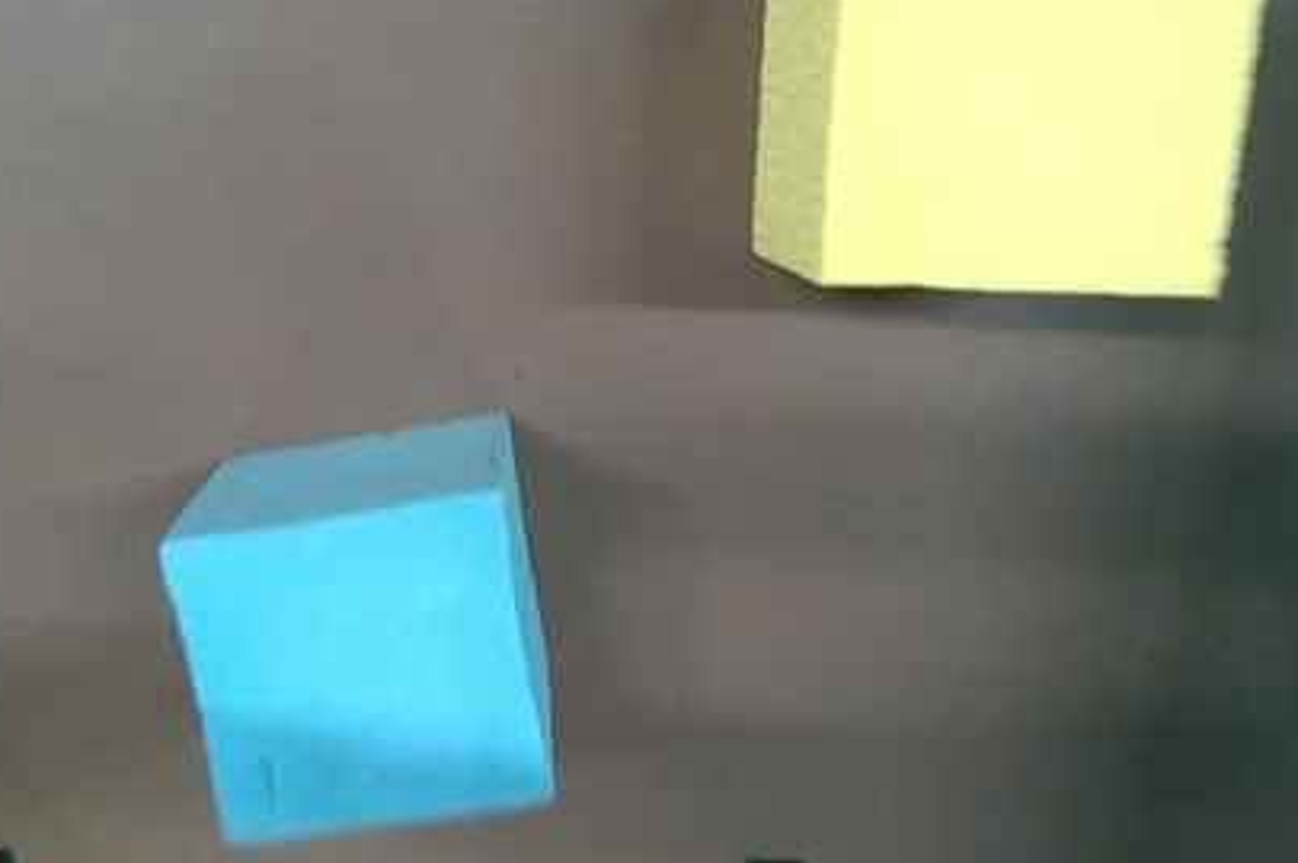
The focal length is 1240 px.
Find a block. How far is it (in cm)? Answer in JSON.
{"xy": [1008, 81], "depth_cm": 18.5}
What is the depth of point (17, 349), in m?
0.263
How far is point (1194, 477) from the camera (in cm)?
26.1
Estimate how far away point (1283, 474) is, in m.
0.260
